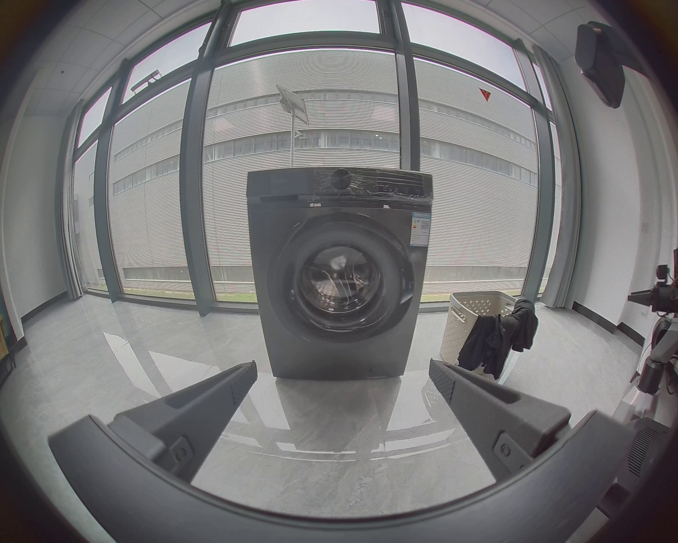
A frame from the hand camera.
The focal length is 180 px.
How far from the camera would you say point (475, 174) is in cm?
107.2
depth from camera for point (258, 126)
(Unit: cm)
97.8
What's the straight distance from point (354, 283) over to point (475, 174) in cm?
131.2
